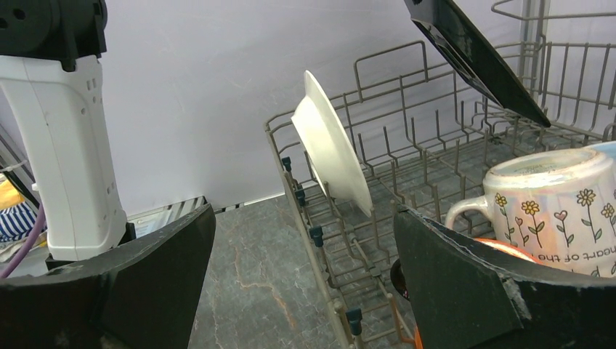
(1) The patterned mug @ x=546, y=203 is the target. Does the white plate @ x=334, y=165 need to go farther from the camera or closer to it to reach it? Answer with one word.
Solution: Closer.
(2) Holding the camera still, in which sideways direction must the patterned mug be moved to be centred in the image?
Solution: Left.
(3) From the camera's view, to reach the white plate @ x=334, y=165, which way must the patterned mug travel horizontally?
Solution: Left.
